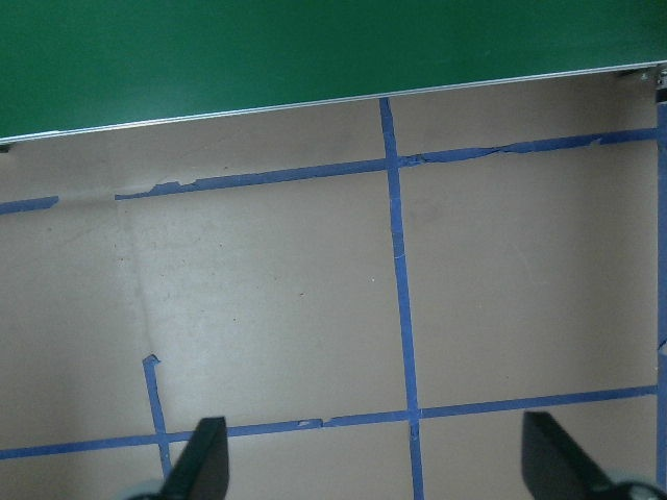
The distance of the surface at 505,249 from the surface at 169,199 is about three hundred eleven millimetres.
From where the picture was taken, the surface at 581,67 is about three hundred forty-five millimetres away.
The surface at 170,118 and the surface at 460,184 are two hundred forty-nine millimetres apart.
